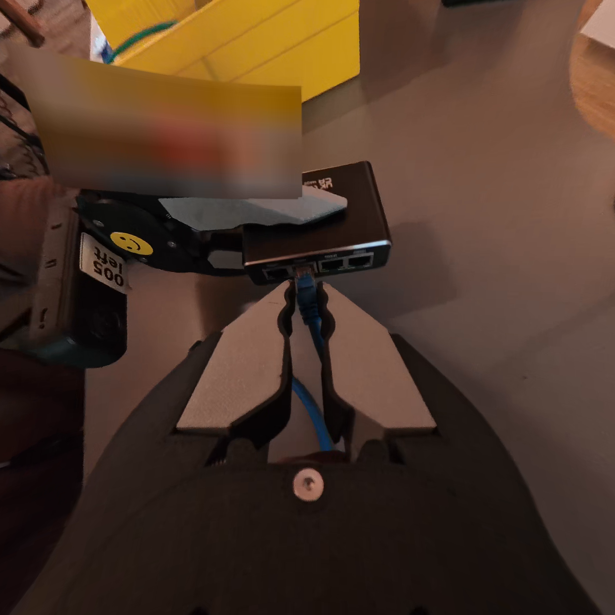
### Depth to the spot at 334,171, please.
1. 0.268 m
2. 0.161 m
2. 0.161 m

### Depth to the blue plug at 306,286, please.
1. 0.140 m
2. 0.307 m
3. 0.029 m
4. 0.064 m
1. 0.140 m

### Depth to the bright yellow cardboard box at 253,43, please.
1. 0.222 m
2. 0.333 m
1. 0.222 m

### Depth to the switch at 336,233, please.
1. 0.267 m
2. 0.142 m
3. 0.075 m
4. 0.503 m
2. 0.142 m

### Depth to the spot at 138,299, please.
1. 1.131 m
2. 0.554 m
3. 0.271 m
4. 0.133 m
3. 0.271 m

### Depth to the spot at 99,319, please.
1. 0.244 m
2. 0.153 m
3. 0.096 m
2. 0.153 m

